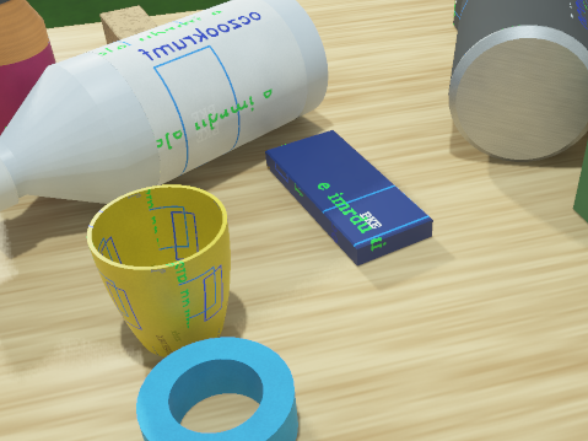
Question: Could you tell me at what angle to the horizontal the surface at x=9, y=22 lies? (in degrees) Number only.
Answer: 63

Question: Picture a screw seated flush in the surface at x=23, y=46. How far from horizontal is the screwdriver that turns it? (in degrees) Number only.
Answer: 1

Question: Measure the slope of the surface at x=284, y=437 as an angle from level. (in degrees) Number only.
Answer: 90

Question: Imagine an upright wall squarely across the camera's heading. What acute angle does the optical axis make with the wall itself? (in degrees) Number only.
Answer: 53

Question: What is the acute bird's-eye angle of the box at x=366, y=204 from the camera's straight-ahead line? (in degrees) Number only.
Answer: 24

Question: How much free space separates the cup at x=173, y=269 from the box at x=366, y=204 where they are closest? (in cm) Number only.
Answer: 5.9

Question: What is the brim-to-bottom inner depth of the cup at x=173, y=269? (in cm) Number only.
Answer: 4.7

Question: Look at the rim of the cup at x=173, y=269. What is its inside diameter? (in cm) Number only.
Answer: 4.7

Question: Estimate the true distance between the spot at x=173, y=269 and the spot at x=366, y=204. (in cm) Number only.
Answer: 11.9

